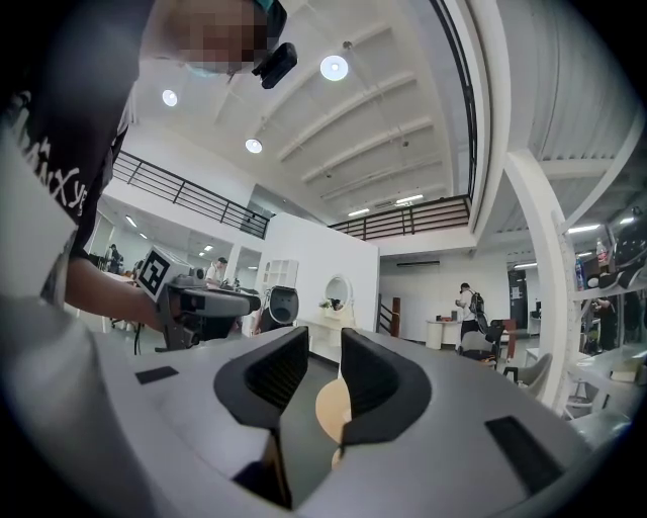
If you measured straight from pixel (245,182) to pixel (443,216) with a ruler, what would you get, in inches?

253.1in

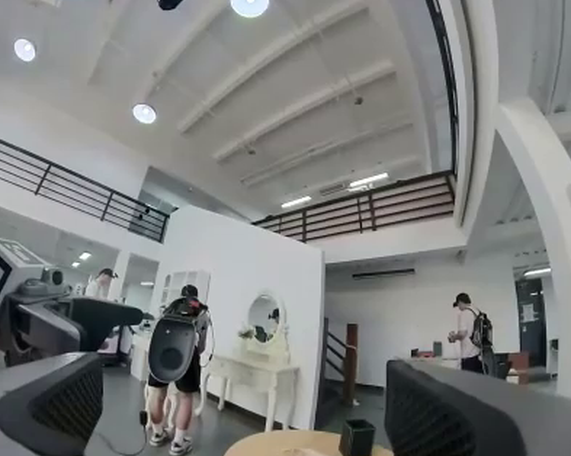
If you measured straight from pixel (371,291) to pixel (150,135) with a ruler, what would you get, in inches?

275.3in

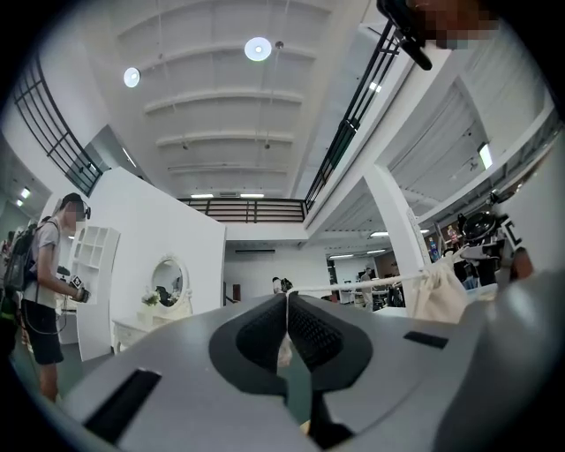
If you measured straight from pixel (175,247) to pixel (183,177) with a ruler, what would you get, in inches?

243.9in

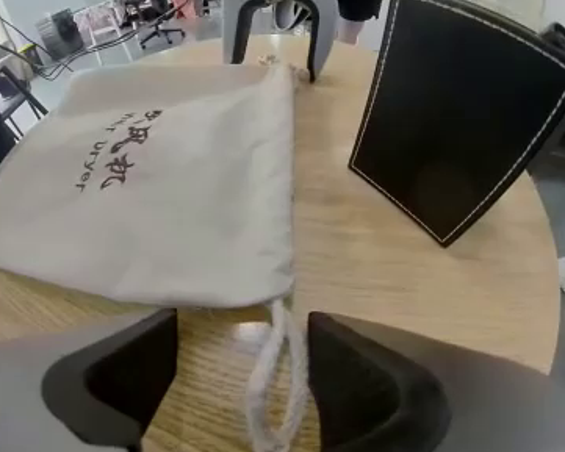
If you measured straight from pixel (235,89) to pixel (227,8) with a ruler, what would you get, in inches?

4.1in

